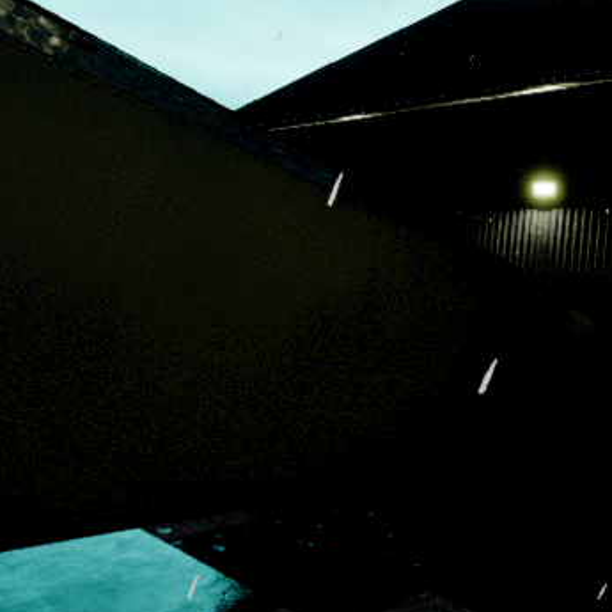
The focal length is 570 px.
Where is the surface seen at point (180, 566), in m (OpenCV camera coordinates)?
(-1.09, 2.37, 5.49)

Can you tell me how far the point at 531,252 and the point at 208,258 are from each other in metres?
9.78

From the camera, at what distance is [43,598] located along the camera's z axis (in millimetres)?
4905

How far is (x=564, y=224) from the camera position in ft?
37.7

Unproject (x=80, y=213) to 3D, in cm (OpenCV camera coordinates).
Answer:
(-124, -54, 347)

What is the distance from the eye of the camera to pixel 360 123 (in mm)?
15697

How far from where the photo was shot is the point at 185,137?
389cm

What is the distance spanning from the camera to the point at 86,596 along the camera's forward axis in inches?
194

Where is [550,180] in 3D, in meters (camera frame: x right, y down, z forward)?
(5.44, -2.81, 11.77)

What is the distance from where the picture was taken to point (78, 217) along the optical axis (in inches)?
136

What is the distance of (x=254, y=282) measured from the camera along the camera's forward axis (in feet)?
14.5

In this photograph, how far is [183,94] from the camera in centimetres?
390

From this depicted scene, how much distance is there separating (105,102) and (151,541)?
14.2ft

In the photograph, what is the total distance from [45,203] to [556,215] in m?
10.9

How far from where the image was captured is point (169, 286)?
3.91 m

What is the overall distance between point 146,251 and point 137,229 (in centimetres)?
14

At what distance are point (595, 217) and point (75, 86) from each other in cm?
1063
